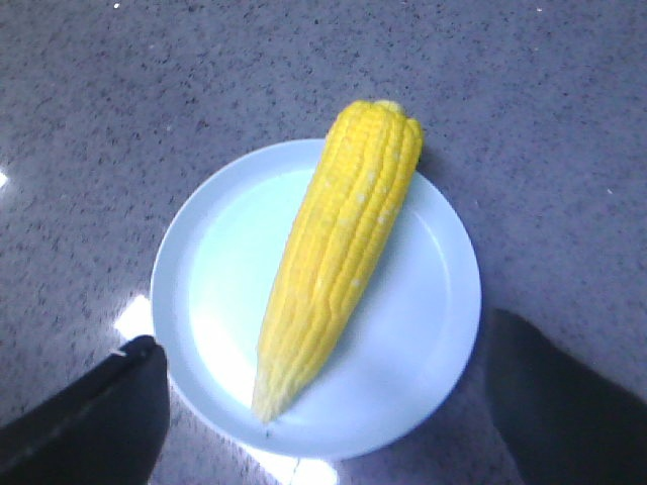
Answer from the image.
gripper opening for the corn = 46 millimeters
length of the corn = 182 millimeters
